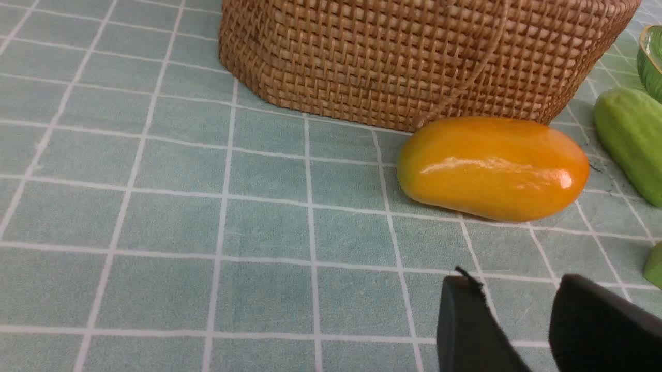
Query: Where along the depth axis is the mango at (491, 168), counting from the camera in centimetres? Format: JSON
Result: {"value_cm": 26.0}
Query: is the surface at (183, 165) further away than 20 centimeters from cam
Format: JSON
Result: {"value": true}
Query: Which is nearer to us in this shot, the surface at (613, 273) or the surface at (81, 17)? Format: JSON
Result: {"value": "surface at (613, 273)"}
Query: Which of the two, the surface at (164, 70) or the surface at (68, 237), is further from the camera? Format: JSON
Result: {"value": "surface at (164, 70)"}
